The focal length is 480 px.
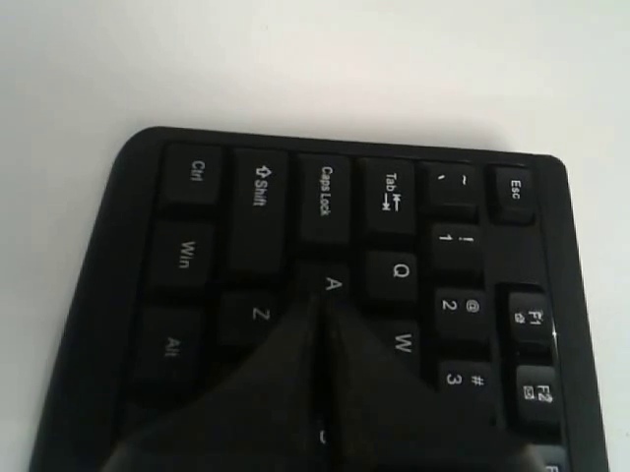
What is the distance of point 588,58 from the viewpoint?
18.9cm

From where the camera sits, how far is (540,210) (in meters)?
0.147

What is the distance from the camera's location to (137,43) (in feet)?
0.551

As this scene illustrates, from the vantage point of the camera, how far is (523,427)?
123 millimetres

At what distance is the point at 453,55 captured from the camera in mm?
182

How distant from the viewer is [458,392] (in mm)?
124

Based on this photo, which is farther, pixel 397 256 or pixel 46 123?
pixel 46 123

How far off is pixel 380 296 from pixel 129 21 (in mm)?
128

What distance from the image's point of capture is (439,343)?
12.9 centimetres

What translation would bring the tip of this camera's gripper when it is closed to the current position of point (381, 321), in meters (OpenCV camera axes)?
(0.016, -0.006, 0.008)

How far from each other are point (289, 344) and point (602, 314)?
0.393 ft

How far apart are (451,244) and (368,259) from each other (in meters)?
0.024

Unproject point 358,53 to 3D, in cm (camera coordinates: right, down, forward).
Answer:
(1.6, -5.9, 17.8)

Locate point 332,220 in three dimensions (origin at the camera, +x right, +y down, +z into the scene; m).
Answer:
(0.005, 0.001, 0.137)

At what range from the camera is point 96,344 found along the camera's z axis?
12.3 centimetres

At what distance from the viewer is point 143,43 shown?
16.8cm

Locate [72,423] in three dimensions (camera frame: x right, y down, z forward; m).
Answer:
(-0.058, 0.050, 0.117)

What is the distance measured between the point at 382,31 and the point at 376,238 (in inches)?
3.47

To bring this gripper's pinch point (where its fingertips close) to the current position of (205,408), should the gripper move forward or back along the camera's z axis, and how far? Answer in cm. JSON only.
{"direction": "back", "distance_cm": 5.5}

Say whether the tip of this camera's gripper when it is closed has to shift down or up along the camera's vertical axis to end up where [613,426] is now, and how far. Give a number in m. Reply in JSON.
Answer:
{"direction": "down", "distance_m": 0.030}

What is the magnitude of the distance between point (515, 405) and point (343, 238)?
0.201ft

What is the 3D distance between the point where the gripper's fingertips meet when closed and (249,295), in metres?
0.024

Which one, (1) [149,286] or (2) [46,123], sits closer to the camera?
(1) [149,286]

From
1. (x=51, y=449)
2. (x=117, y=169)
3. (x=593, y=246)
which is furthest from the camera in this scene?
(x=593, y=246)

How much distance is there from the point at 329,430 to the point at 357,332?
2.2 cm

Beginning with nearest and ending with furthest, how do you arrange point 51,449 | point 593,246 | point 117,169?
1. point 51,449
2. point 117,169
3. point 593,246

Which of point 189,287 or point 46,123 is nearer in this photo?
point 189,287
